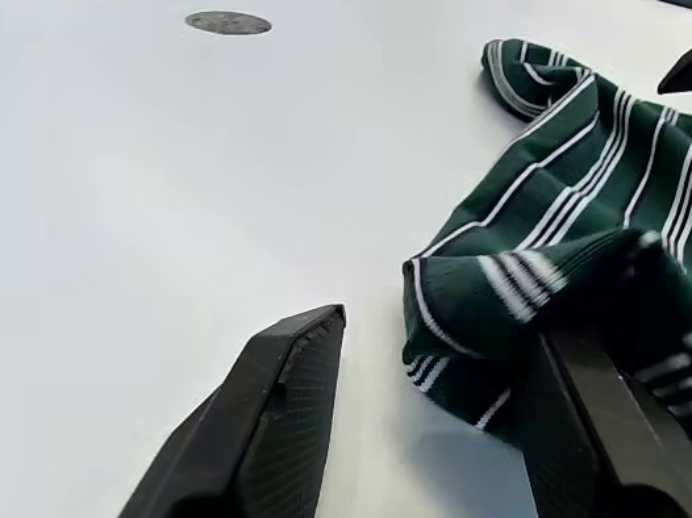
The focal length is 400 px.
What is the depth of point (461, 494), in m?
0.095
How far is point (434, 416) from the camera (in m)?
0.106
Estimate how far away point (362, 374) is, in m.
0.112
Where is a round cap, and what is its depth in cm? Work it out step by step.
Location: (226, 21)
Endpoints: (186, 23), (270, 23)
Size in the image = 270 - 186 = 84 px
Actual size: about 5.9 cm
Distance from the camera = focal length * actual size / size in the image = 400 * 5.9 / 84 = 28.1 cm
